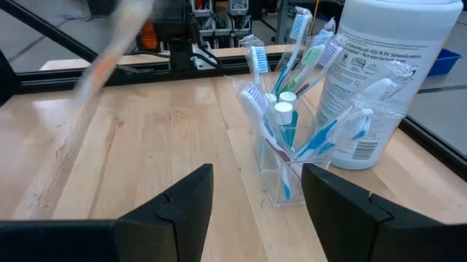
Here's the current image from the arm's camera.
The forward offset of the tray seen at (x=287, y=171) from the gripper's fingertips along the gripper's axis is 130 mm.
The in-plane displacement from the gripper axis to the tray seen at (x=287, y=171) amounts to 47 mm right and 75 mm down.
